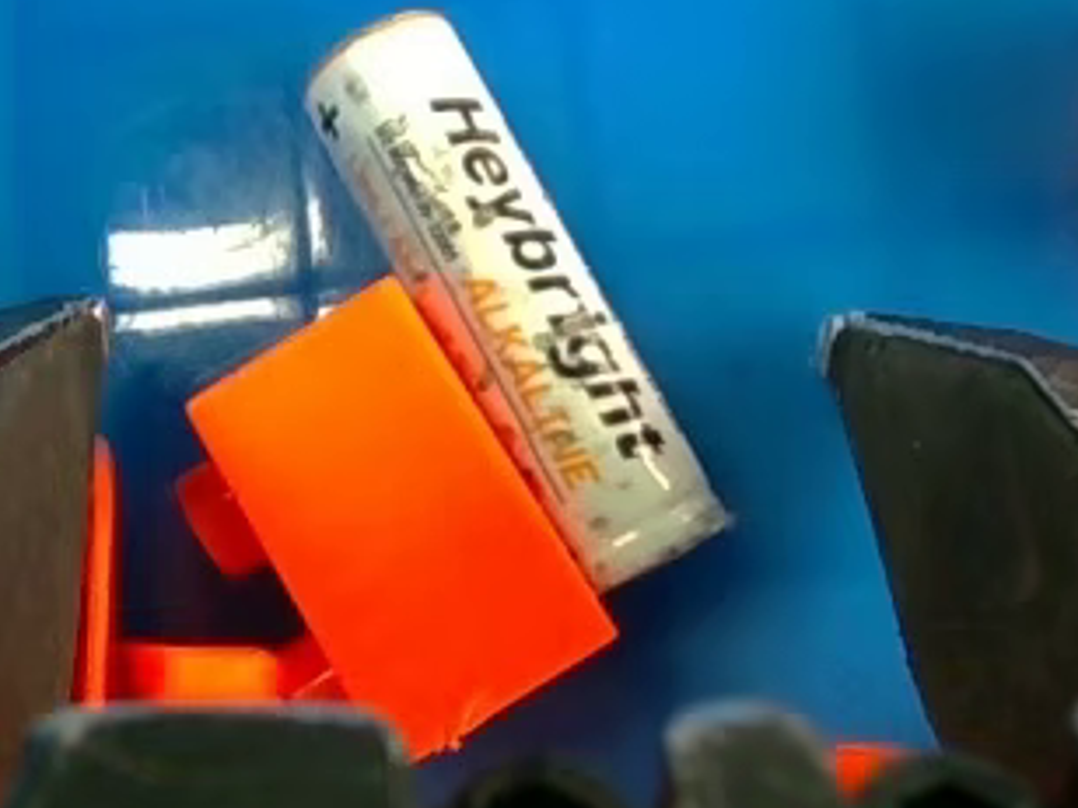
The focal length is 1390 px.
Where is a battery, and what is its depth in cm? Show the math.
Location: (519, 341)
Edges: (360, 35), (659, 566)
Apparent span = √((659 − 360)² + (566 − 35)²) = 609 px
Actual span ≈ 5.3 cm
Depth = focal length × actual span ÷ apparent span = 1390 × 5.3 ÷ 609 = 12.1 cm
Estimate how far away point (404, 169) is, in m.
0.122
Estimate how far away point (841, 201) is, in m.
0.123
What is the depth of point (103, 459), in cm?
10.9
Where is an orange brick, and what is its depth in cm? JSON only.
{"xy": [397, 512], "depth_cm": 10.8}
